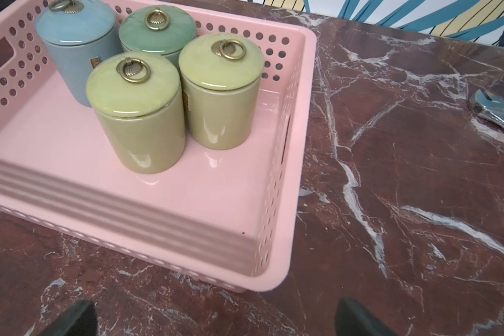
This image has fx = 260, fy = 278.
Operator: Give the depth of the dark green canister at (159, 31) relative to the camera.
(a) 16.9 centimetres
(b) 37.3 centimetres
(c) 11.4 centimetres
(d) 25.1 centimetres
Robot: d
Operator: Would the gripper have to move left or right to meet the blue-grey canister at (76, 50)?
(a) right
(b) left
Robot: b
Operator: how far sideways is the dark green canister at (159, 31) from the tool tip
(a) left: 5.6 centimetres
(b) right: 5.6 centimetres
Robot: a
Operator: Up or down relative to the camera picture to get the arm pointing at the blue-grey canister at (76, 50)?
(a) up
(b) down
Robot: a
